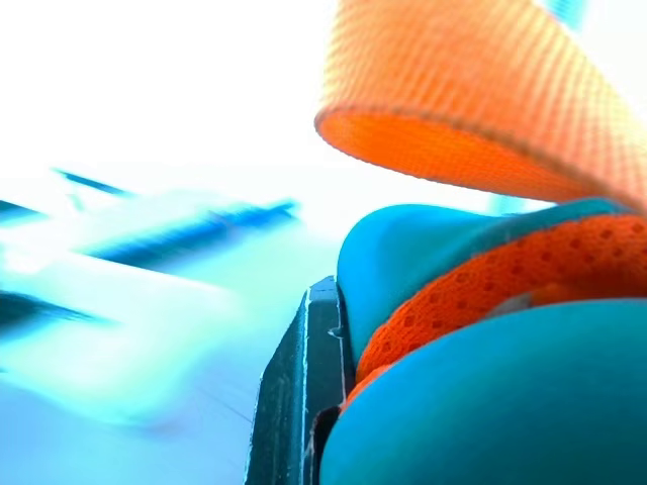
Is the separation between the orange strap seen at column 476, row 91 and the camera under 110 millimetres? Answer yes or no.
yes
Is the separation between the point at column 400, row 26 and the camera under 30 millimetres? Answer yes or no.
no
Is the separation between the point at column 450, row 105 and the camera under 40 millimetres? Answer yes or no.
no
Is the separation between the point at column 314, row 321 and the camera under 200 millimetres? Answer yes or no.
yes
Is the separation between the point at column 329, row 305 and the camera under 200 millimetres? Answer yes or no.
yes
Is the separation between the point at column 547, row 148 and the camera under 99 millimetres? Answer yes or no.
yes
